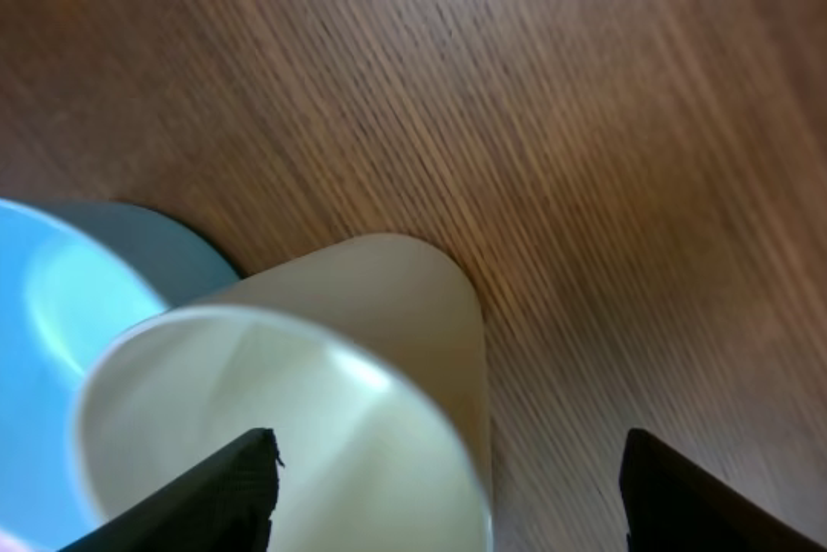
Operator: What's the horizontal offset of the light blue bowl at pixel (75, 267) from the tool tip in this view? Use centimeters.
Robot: 13.5 cm to the left
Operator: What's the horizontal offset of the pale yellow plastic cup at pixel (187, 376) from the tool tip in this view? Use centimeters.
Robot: 6.0 cm to the left
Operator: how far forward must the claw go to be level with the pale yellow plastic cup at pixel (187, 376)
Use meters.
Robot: 0.020 m
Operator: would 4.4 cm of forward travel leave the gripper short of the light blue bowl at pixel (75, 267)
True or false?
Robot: true
